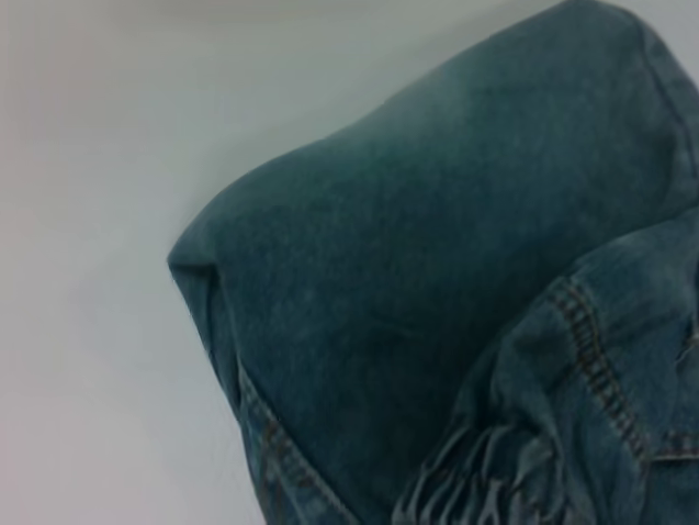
[request] Tell me which of point 475,33 and point 192,472 sits nearer to the lens.
[reply] That's point 192,472.
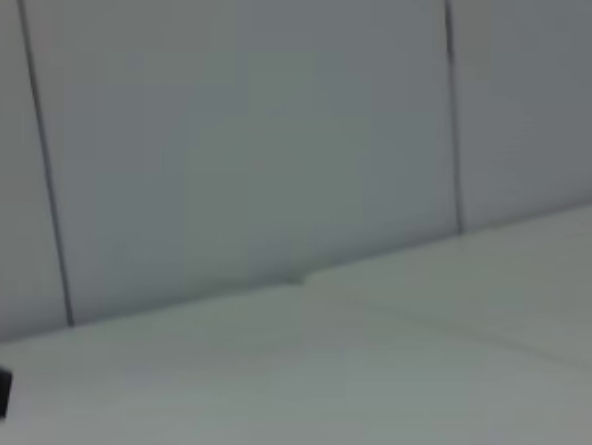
[request] Tell me which of point 84,21 and point 491,174 sits nearer to the lens.
[reply] That's point 84,21.
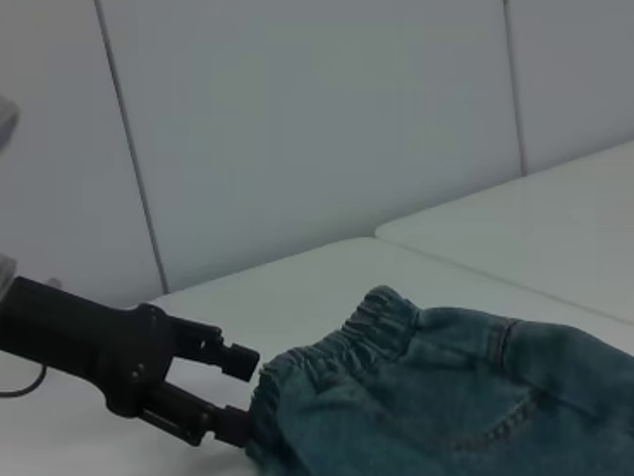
[request] Tell me which of point 425,401 and point 213,279 sits nearer to the lens.
[reply] That's point 425,401.
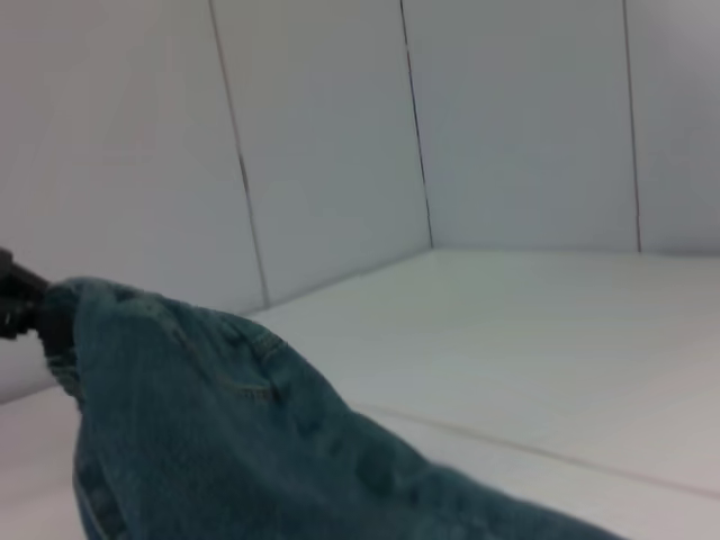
[request] Tell me which of point 612,478 and point 335,151 sits nearer to the lens.
[reply] That's point 612,478.
